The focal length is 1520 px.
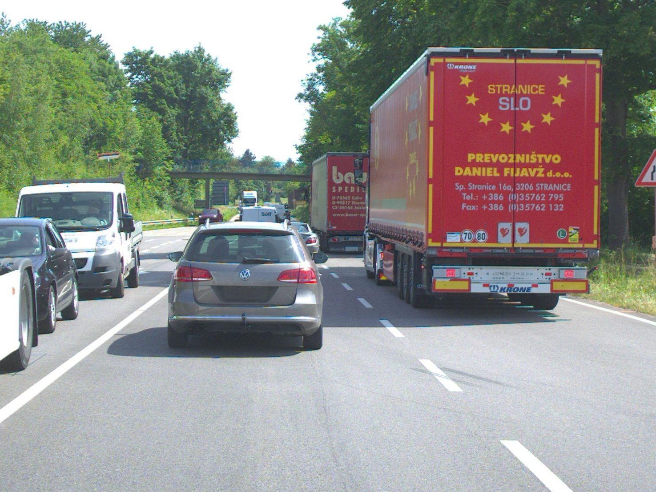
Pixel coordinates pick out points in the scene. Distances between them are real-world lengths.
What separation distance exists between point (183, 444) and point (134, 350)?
23.1 feet

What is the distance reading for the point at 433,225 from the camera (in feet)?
76.8

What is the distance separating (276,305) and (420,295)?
10.8 metres

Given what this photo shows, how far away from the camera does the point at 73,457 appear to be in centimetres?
960

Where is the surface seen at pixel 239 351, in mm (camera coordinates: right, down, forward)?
(-1006, 1190, 17357)

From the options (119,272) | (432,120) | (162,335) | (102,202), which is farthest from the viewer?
(102,202)

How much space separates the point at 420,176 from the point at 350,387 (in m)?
12.2

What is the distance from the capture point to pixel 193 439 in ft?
34.2

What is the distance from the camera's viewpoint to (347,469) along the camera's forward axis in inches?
367

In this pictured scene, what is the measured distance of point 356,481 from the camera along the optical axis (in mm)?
8908

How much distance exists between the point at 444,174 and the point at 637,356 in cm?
506

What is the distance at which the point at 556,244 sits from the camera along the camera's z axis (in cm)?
2191

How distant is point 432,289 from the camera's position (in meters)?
24.3

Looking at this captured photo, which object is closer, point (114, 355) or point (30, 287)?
point (30, 287)

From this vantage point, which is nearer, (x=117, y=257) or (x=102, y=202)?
(x=117, y=257)

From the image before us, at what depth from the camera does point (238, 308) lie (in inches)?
633

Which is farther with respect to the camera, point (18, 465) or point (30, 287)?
point (30, 287)

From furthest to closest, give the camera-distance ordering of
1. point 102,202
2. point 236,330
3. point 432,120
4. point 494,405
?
point 102,202 → point 432,120 → point 236,330 → point 494,405

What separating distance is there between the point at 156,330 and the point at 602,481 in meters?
11.6

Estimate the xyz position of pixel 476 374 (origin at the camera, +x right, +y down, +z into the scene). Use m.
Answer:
(1.48, 1.27, 15.17)

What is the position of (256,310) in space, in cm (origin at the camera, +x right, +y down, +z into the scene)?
(-76, 68, 1611)

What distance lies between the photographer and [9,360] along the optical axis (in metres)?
12.7

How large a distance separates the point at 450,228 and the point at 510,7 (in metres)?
16.7
